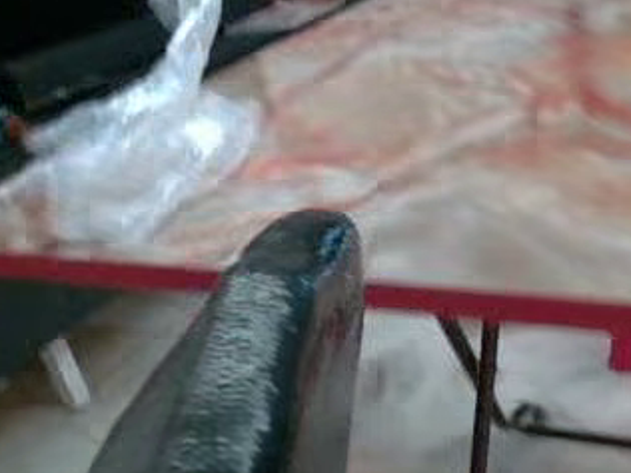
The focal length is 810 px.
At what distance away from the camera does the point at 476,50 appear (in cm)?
78.8

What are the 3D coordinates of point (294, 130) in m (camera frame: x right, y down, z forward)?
(-0.016, -0.081, 0.650)

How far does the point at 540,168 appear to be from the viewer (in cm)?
48.6

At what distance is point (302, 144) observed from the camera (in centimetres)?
61.5

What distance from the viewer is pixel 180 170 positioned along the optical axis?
0.530 meters

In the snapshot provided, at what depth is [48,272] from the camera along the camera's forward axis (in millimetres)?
532

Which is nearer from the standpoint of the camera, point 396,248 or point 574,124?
point 396,248

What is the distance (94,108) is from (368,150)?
0.178 meters

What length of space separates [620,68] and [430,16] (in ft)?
1.180

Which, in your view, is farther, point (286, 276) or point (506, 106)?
point (506, 106)

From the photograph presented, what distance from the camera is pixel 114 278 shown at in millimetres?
500

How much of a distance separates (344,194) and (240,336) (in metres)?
0.447

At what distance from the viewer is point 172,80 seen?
1.828 ft

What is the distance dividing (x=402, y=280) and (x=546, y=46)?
1.450 feet

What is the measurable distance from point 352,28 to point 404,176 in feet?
1.675

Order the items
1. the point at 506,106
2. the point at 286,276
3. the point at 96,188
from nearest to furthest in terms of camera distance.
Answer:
the point at 286,276 < the point at 96,188 < the point at 506,106

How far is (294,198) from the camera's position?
52.1 cm

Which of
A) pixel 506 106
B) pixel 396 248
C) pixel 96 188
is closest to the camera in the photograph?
pixel 396 248

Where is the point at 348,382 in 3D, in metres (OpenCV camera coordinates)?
(0.003, 0.015, 0.083)

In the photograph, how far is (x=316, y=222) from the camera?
0.089m

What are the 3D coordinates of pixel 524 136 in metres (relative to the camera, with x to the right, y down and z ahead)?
(0.140, -0.068, 0.542)
